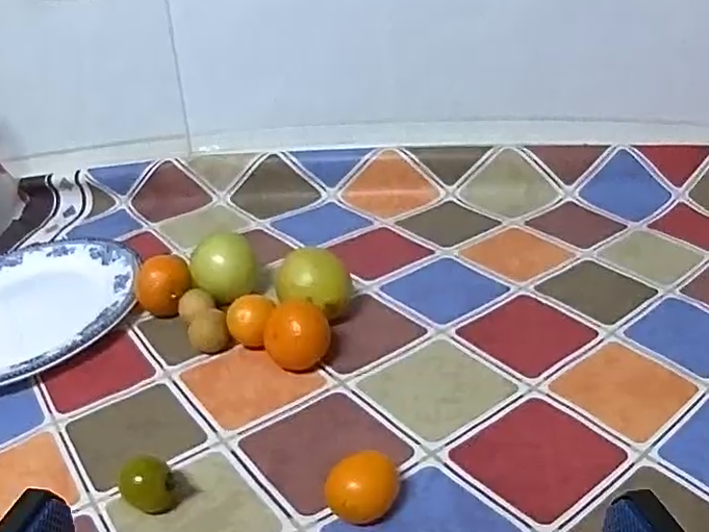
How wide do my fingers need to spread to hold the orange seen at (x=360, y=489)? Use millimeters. 34 mm
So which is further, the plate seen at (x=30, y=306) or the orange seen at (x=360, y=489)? The plate
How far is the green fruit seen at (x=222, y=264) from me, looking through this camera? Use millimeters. 437 mm
